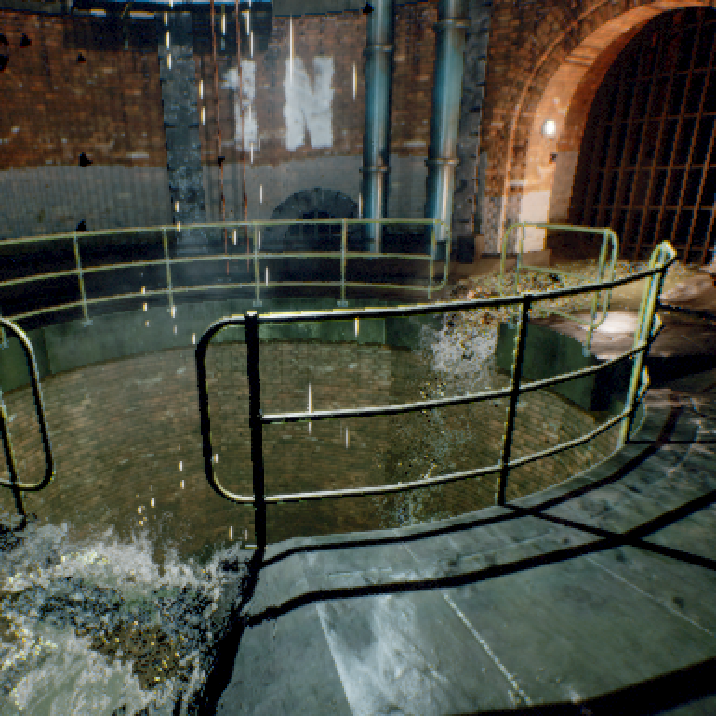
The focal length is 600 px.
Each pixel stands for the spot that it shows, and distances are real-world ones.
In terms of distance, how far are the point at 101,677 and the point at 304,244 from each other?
11350 mm

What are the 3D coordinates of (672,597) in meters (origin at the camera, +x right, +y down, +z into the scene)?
(1.40, 1.10, 2.84)

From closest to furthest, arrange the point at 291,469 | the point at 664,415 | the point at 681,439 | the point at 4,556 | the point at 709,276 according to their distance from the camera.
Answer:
the point at 4,556 < the point at 681,439 < the point at 664,415 < the point at 709,276 < the point at 291,469

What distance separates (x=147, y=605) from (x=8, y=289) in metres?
6.53

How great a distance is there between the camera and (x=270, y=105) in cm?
1255

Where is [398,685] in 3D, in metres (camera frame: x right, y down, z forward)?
(0.15, 1.26, 2.20)

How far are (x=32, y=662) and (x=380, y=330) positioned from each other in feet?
25.8

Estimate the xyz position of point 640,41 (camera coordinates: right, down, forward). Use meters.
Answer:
(5.16, -5.85, 13.15)

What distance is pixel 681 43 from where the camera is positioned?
12.7 m

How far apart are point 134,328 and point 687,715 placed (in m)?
8.71

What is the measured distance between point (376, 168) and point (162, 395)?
19.7 feet

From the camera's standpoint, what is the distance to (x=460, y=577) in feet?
9.46

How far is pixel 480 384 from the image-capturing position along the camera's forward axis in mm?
9520

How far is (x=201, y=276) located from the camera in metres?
11.9

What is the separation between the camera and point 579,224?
14855mm

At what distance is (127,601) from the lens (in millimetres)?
10323

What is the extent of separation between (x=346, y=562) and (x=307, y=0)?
11902 millimetres

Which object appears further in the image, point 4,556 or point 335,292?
point 335,292

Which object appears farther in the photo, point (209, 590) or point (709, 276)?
point (209, 590)

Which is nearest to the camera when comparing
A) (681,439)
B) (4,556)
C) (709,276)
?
(4,556)

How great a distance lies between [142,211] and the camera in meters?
12.3

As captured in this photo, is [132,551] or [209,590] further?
[209,590]

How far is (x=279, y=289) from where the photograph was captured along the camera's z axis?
36.0 feet
